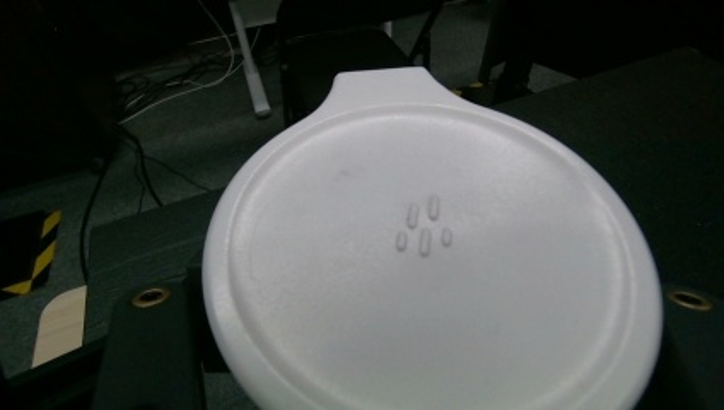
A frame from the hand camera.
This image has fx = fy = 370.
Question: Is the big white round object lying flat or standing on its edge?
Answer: Lying flat

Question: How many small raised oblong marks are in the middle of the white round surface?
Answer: There are five raised marks.

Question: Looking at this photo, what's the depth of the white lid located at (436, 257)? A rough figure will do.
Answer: Roughly 7 centimeters.

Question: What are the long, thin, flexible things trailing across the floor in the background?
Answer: They are cables.

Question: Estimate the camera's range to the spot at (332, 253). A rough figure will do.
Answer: Roughly 7 centimeters.

